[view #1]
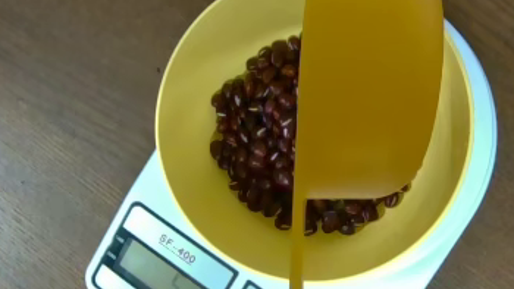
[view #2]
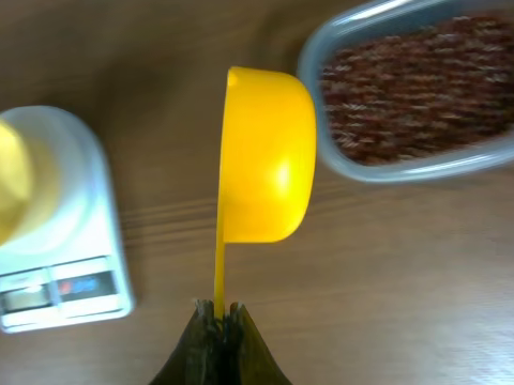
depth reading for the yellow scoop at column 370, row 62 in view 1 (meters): 0.093
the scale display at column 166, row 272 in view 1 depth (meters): 0.254
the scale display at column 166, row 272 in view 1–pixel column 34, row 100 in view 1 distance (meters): 0.138
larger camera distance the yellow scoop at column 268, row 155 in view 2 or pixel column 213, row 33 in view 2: pixel column 213, row 33 in view 2
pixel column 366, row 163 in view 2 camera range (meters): 0.259
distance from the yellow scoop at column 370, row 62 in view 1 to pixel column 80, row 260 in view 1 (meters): 0.248
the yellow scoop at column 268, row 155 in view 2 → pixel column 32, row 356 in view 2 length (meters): 0.393
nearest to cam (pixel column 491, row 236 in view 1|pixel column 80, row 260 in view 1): pixel column 491, row 236 in view 1
